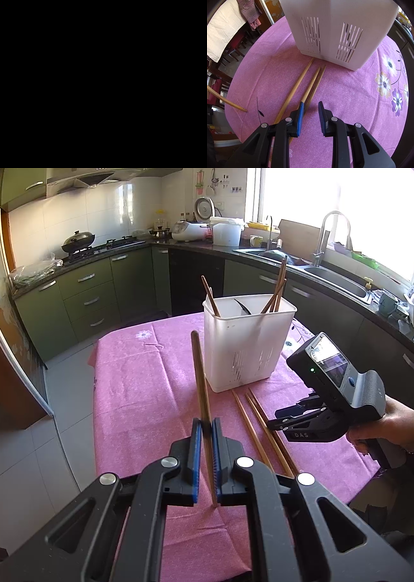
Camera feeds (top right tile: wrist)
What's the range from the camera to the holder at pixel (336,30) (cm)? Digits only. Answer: 7.6
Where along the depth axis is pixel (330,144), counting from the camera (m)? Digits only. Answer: 0.108
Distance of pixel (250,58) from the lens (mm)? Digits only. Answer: 198
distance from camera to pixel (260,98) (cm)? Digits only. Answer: 15.0
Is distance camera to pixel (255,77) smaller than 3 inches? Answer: No.
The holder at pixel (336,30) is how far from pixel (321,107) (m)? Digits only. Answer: 0.103
